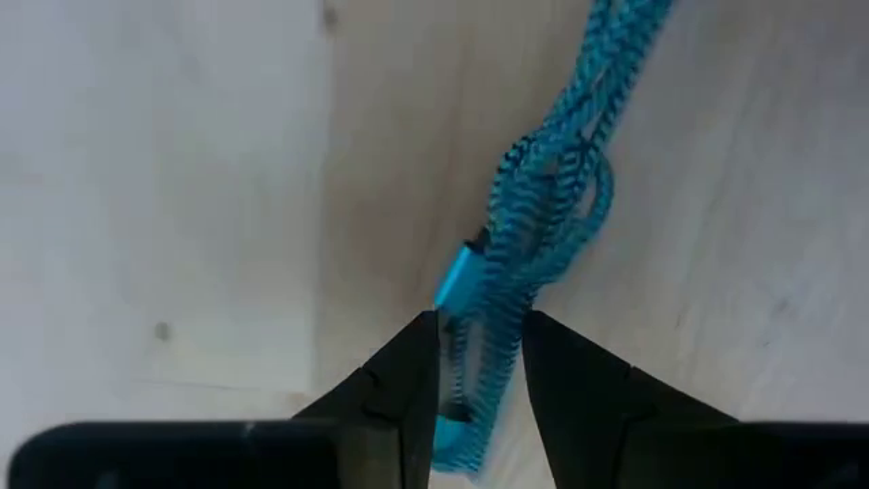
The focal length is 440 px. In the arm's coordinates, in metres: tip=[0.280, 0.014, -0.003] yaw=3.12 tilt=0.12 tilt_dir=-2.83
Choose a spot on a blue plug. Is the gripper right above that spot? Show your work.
Blue plug: at (462, 277)
Going straight down, the gripper lands at: (478, 324)
Offset right in the picture ≈ -0.004 m
Offset up in the picture ≈ 0.013 m
Picture right, in the arm's axes = (cos(yaw), sin(yaw)) = (cos(3.12), sin(3.12)) = (-1.000, 0.022)
Picture up, in the arm's axes = (-sin(yaw), cos(yaw)) = (-0.022, -1.000)
Move = offset right · picture right + offset up · picture up = -0.004 · (-1.000, 0.022) + 0.013 · (-0.022, -1.000) = (0.004, -0.013) m
Goal = tip + move = (0.280, 0.014) + (0.004, -0.013) = (0.284, 0.001) m
Distance to move = √(0.004² + (-0.013)²) = 0.014 m
Lined up (within 0.02 m)? 0.014 < 0.02, so yes
